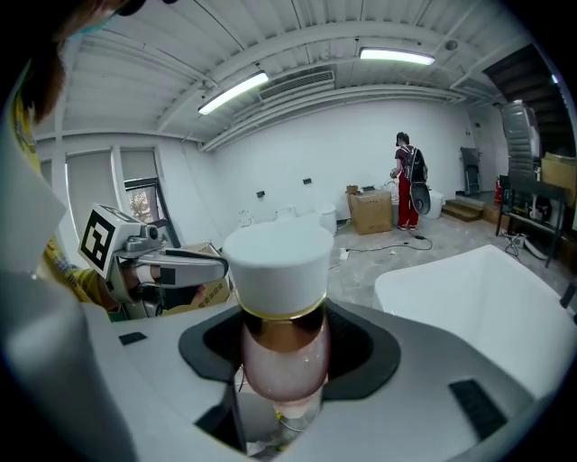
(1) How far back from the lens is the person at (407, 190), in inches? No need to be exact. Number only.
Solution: 60
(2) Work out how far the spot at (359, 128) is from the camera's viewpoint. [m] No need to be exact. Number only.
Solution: 2.12
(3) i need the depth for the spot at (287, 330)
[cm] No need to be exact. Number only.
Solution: 7
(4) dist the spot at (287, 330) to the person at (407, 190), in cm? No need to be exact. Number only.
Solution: 229
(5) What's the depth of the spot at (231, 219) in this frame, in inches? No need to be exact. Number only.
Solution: 134
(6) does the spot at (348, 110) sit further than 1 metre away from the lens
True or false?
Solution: True.
